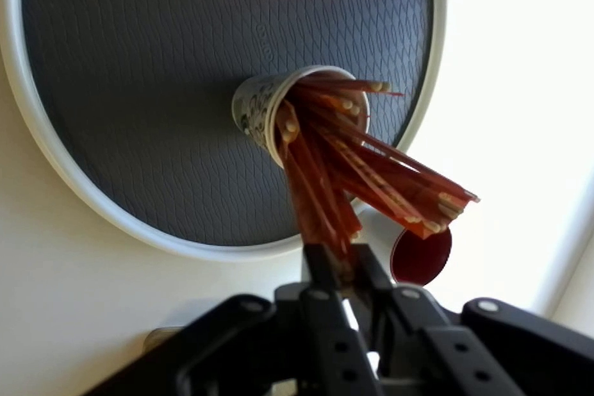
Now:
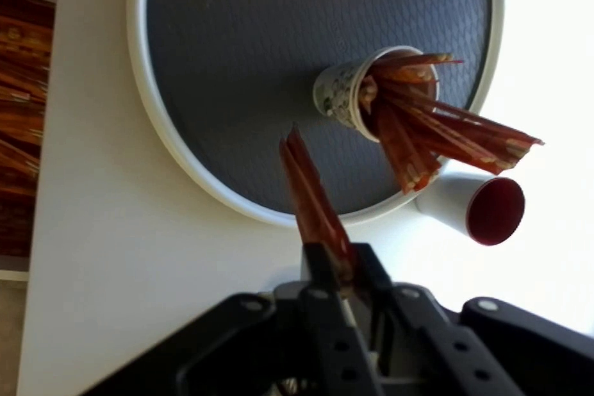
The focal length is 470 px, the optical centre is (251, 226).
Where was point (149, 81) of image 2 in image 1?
[22, 74]
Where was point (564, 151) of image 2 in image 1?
[492, 186]
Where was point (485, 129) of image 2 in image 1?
[417, 176]
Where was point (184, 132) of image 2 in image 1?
[68, 142]
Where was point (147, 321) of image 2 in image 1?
[17, 365]
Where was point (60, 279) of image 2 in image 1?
out of view
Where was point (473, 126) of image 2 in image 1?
[404, 170]
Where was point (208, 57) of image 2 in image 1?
[103, 53]
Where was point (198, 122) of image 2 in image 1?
[88, 131]
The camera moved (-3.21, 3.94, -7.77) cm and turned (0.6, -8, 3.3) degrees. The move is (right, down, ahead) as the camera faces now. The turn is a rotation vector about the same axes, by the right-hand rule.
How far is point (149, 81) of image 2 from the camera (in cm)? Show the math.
In image 1: (22, 74)
Lens distortion: small
Without the rotation = (22, 74) rotated by (-0.6, 8, -3.3) degrees = (91, 99)
Parallax in x = 91 - 149 = -58 px
Pixels from centre = 91 - 251 = -160 px
Depth = (focal length * move right - pixels from centre * move ahead) / parallax = (470 * (-3.21) - (-160) * (-7.77)) / (-58) = (-1508.7 - 1243.2) / (-58) = -2751.9 / (-58) = 47.4 cm
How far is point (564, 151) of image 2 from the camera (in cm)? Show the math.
In image 1: (492, 186)
Lens distortion: small
Without the rotation = (492, 186) rotated by (-0.6, 8, -3.3) degrees = (579, 171)
Parallax in y = 171 - 151 = 20 px
Pixels from centre = 171 - 226 = -55 px
Depth = (focal length * move down - pixels from centre * move ahead) / parallax = (470 * 3.94 - (-55) * (-7.77)) / 20 = (1851.8 - 427.35) / 20 = 1424.45 / 20 = 71.2 cm
